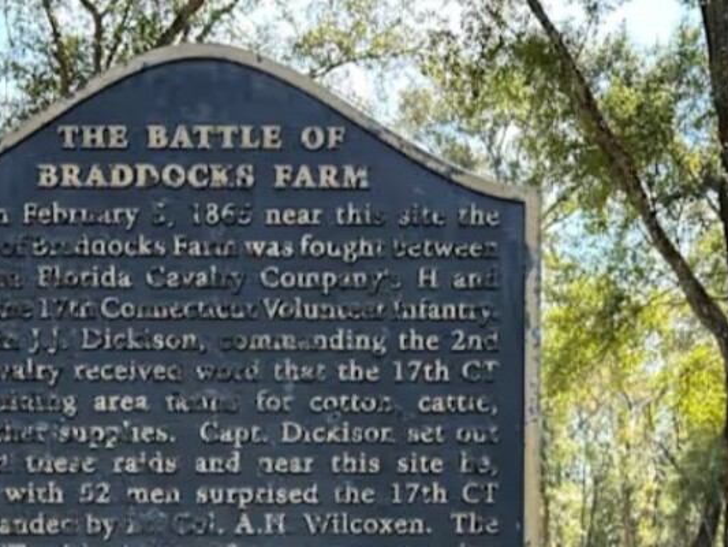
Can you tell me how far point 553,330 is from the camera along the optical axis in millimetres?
18652

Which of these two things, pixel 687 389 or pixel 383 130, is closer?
pixel 383 130

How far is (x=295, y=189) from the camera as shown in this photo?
5.87 m

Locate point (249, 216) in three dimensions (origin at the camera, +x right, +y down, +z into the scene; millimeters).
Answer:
(-394, -195, 5848)

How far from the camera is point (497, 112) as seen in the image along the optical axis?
51.6 feet

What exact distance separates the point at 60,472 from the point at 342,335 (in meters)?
1.05

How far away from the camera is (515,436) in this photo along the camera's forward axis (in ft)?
18.8

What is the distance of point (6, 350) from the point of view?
5.78 m

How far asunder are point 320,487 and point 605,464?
32680 mm

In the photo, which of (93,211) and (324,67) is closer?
(93,211)

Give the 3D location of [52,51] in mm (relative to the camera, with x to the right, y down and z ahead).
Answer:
(-2747, -1960, 15085)

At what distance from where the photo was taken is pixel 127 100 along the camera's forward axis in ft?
19.4

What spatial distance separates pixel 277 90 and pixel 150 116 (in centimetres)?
45

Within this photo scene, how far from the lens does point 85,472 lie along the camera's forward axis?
18.8 ft

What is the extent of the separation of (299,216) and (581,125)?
765 centimetres

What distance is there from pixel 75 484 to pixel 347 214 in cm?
130

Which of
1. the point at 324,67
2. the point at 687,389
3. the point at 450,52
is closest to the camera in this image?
the point at 450,52

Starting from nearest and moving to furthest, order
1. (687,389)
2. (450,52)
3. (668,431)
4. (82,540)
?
(82,540) < (450,52) < (687,389) < (668,431)

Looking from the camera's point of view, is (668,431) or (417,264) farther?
(668,431)

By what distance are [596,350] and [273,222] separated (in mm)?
12562

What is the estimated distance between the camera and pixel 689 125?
13318mm

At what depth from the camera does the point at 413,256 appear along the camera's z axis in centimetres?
582

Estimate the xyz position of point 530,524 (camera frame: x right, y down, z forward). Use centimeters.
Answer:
(56, 85, 571)
